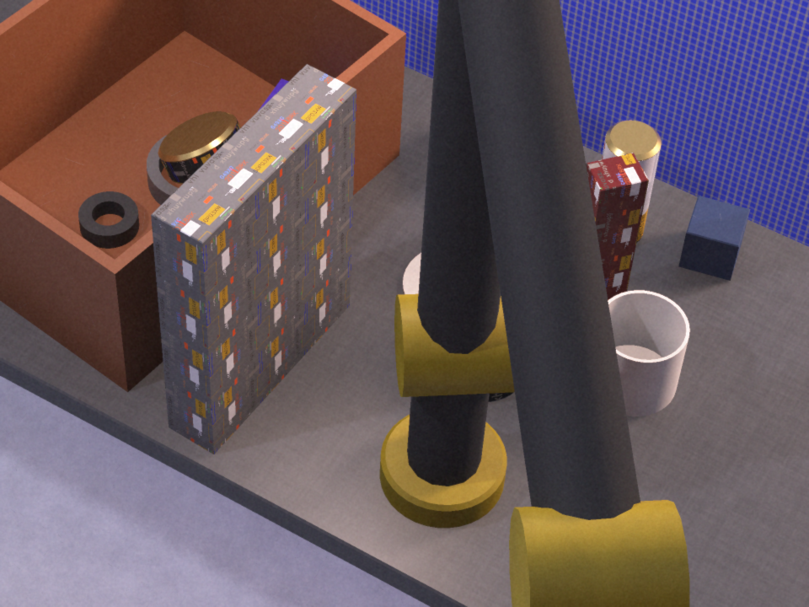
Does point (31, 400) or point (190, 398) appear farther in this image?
point (31, 400)

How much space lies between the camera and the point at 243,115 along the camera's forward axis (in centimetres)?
211.1

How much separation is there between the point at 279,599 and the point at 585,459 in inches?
64.98

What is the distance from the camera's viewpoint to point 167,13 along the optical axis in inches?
84.40

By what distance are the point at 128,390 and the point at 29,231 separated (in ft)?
0.589

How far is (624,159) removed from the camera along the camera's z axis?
183.5 centimetres

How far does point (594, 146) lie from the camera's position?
2.638m

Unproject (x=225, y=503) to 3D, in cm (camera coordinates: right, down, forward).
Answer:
(-25.4, 28.4, 289.1)

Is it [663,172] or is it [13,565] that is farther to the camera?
[13,565]

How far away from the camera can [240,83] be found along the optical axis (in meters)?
2.141

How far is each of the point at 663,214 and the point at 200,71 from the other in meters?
0.511

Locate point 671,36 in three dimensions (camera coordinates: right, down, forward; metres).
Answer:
(0.319, -0.319, 2.437)

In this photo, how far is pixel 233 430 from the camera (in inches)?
72.98

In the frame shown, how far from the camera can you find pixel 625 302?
188.5 centimetres

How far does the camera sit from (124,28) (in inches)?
82.42

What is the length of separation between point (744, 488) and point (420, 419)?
0.322 metres
